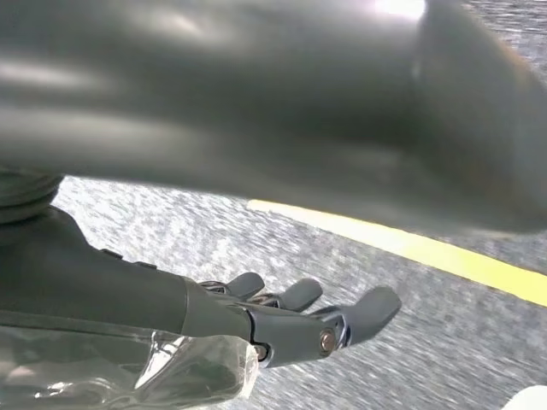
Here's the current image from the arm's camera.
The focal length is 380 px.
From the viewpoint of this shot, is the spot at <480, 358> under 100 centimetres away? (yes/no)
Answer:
Yes.
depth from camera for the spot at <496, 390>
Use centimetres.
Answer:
59 centimetres.
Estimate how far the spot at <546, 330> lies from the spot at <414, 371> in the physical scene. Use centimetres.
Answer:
22 centimetres.
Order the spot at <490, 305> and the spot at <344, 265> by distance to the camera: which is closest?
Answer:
The spot at <490, 305>.
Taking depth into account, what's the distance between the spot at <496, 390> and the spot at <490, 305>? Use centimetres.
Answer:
14 centimetres.
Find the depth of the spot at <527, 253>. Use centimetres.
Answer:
58 centimetres.
